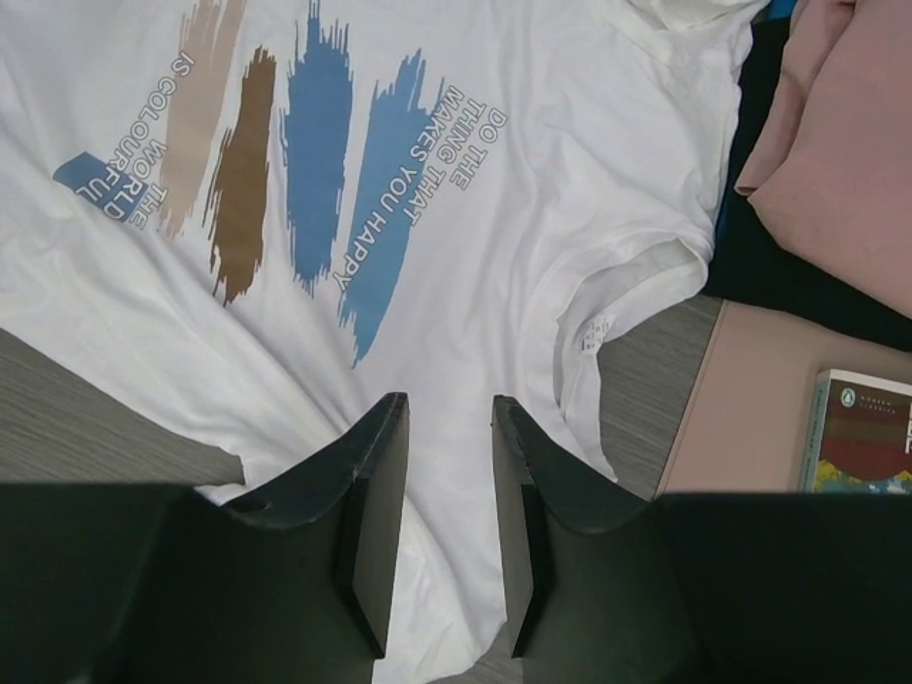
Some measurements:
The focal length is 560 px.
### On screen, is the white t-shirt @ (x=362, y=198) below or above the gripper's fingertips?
In the photo, the white t-shirt @ (x=362, y=198) is above the gripper's fingertips.

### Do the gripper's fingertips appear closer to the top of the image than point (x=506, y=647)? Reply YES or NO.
YES.

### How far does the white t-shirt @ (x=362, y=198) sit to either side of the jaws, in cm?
6.1 cm left to line up with the white t-shirt @ (x=362, y=198).

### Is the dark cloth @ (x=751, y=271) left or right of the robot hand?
Right, no doubt.

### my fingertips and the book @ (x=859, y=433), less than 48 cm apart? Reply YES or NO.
YES

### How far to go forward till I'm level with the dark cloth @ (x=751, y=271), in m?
0.168 m forward.

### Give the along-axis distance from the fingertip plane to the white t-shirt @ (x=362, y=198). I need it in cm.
Approximately 22.6 cm.

